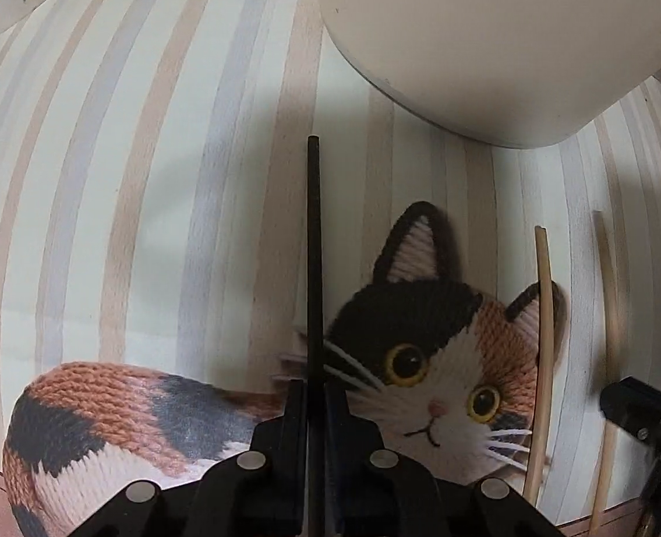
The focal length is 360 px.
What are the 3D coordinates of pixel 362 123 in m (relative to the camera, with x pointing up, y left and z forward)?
(0.057, -0.013, 0.132)

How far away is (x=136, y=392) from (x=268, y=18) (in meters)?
0.172

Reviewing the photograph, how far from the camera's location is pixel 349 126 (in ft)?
0.431

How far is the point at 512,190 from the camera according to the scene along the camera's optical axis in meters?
0.133

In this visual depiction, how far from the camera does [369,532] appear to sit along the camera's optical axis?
0.200 ft

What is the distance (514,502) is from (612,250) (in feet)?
0.455

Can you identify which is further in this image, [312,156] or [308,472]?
[312,156]

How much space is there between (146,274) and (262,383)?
2.26 inches

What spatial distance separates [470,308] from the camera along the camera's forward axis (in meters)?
0.123

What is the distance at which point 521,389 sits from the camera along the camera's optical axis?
4.73 inches

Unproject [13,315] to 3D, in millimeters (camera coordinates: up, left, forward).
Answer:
(-17, 138, 109)

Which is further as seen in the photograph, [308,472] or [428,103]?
[428,103]

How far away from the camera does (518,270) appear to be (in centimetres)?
12.8

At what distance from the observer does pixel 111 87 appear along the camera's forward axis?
0.128 metres

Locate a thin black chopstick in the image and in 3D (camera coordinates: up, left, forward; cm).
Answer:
(314,250), at (0.6, 0.6, 12.2)

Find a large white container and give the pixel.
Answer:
(484, 18)

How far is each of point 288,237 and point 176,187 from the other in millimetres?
47

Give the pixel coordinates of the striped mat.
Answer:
[105,191]

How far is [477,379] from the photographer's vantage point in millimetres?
119
